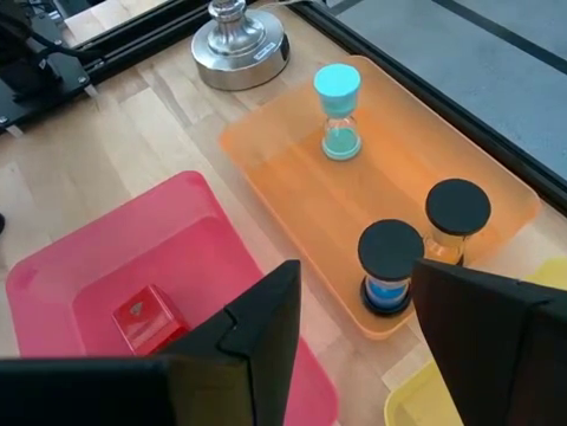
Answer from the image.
Question: Between the teal cap located at (339, 77) and the red plug block located at (150, 323), which would min() with key set to pixel x return, the teal cap located at (339, 77) or the red plug block located at (150, 323)?
Answer: The red plug block

Question: If the teal cap located at (339, 77) were shoved straight away from the red plug block located at (150, 323), which way would it slide in the camera's view, left or right?
Answer: Right

